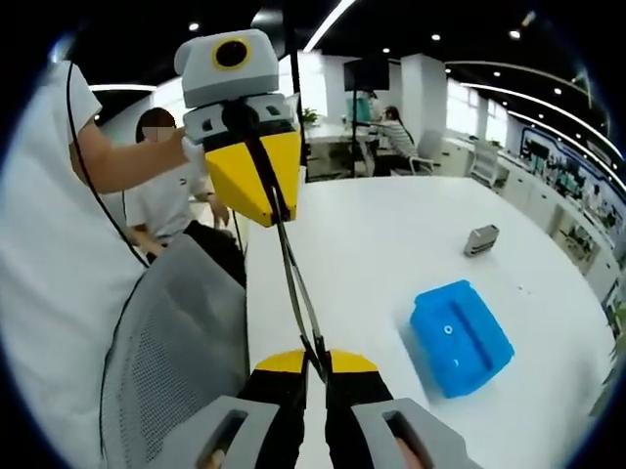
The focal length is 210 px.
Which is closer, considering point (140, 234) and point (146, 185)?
point (146, 185)

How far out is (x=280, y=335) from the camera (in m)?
0.294

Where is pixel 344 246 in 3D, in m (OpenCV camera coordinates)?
(0.064, -0.007, 0.454)

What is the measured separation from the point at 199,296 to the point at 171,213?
76.7cm

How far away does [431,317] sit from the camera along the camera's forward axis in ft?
0.971

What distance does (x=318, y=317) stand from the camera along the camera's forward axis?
319 millimetres

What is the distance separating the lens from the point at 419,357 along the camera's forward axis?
24.7 centimetres

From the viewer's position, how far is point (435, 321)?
287 mm

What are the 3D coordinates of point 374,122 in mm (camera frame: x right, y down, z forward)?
(525, -1148, 1559)

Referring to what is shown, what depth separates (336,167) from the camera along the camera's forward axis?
265.3cm

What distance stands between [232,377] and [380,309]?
0.836 ft

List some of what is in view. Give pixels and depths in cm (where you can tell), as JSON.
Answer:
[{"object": "white table", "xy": [391, 245], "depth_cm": 45.0}, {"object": "tweezers", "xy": [293, 284]}, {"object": "blue container", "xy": [461, 337], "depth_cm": 25.6}]

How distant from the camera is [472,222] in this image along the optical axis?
0.525 m

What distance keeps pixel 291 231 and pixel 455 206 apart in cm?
57.3

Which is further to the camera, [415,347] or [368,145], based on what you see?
[368,145]

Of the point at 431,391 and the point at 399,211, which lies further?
the point at 399,211

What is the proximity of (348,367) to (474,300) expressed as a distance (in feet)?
1.021

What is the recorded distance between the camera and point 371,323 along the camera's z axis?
30.2 cm
